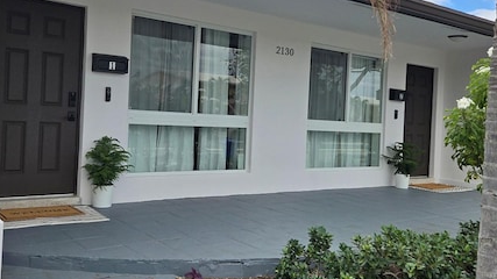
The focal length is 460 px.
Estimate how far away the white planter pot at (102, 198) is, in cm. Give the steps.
Edges: (102, 186), (102, 208)
Real size: about 24.6 cm
Size in the image = 208 - 186 = 22 px
Distance = focal length * real size / size in the image = 460 * 24.6 / 22 = 514.4 cm
